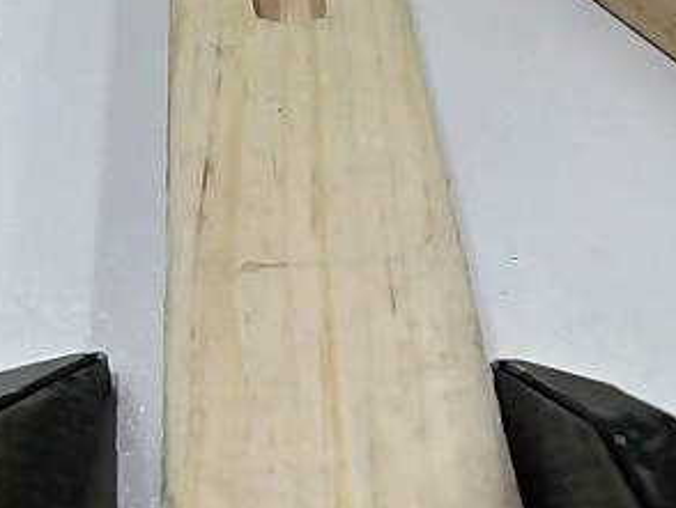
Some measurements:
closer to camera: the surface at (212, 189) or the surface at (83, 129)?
The surface at (212, 189).

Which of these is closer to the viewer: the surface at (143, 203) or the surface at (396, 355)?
The surface at (396, 355).

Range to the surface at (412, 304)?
85 millimetres.

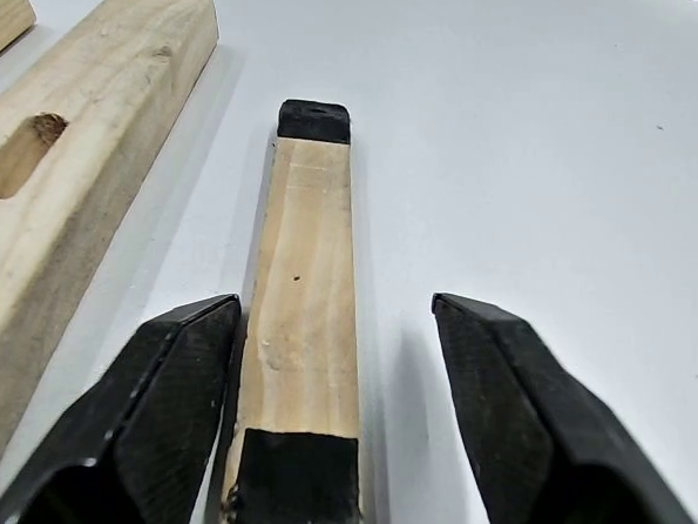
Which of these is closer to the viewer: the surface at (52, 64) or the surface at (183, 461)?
The surface at (183, 461).

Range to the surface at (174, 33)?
149 millimetres.

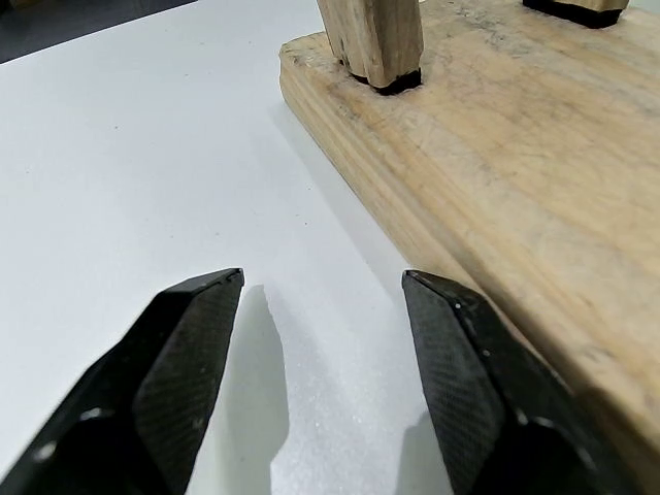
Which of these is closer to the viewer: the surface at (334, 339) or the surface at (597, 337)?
The surface at (597, 337).

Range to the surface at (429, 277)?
84 millimetres.

